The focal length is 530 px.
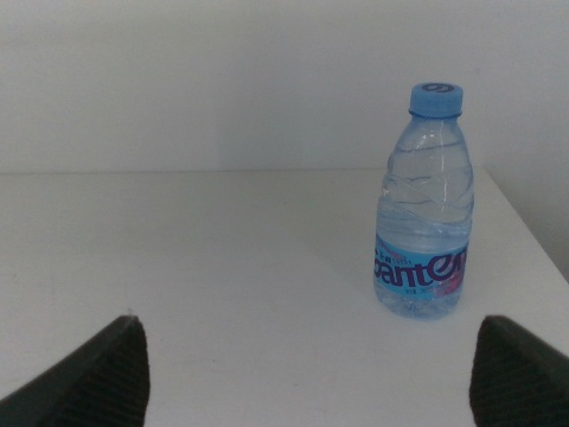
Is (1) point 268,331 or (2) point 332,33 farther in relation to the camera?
(2) point 332,33

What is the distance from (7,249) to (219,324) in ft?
0.774

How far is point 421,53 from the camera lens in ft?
1.894

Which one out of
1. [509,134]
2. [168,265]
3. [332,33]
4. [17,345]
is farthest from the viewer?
[509,134]

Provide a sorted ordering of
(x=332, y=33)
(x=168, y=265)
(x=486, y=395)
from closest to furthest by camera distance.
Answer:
1. (x=486, y=395)
2. (x=168, y=265)
3. (x=332, y=33)

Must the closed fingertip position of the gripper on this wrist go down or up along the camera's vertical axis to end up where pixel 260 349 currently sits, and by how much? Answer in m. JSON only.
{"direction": "down", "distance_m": 0.062}

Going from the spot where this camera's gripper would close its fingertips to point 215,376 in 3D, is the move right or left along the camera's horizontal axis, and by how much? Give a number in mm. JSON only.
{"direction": "left", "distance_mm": 51}

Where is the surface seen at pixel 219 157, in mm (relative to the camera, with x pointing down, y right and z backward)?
(-67, -77, -634)

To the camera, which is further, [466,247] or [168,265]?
[168,265]

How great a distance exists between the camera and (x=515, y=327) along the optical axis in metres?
0.108

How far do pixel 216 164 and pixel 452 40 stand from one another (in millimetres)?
294

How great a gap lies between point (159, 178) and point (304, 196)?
17.8 centimetres

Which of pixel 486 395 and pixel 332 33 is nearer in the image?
pixel 486 395

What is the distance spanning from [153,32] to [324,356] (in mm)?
388

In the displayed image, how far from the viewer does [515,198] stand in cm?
65.9

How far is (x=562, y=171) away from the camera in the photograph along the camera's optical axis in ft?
2.106

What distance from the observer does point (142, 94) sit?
59.8 centimetres

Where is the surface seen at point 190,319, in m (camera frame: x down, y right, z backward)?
(0.080, -0.071, -0.401)

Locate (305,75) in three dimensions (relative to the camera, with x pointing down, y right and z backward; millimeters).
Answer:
(-151, 23, -588)

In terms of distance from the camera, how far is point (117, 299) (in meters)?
0.425

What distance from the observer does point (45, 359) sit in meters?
0.365

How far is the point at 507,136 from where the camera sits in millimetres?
622

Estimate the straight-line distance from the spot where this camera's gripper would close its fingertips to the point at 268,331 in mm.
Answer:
275

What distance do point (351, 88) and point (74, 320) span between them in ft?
1.225

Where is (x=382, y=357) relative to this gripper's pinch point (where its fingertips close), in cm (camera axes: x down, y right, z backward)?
(6.5, 6.1, -24.6)

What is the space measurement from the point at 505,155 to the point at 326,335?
371mm

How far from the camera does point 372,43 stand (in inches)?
22.51
